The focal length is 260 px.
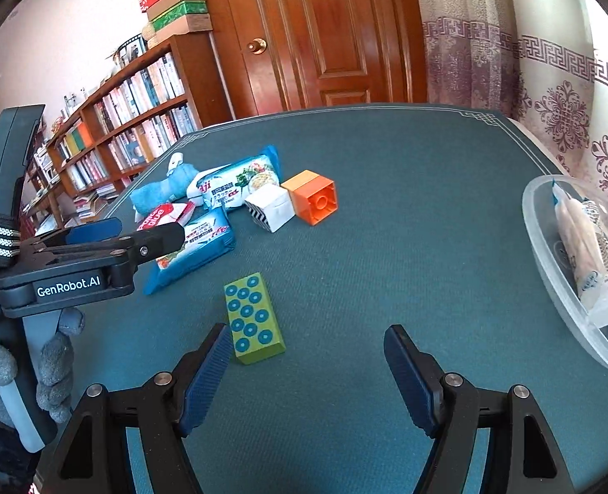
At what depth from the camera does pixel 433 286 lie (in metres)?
0.159

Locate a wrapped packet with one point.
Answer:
(589, 250)

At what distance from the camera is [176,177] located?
12.01 inches

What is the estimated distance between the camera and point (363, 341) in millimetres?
145

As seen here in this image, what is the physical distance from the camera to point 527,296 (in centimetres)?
13.0

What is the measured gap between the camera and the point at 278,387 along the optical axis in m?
0.134

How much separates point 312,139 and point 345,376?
33.4 cm

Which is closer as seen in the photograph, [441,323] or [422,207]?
[441,323]

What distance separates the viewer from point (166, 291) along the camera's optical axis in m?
0.209

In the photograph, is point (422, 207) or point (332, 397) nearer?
point (332, 397)

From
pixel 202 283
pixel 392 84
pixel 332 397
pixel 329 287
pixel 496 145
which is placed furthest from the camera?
pixel 392 84

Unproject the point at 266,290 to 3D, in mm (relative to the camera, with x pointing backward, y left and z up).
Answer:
(-173, 26, -29)

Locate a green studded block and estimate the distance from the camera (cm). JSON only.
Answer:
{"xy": [254, 317], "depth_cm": 15.6}

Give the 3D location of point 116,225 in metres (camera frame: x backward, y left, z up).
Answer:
(-0.193, 0.175, 0.023)

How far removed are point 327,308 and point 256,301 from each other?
47 mm

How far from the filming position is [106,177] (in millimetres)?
1169

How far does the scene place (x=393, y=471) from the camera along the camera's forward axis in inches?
3.38

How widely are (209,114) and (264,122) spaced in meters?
0.561

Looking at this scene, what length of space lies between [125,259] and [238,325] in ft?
0.272

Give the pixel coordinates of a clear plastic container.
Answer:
(532, 209)
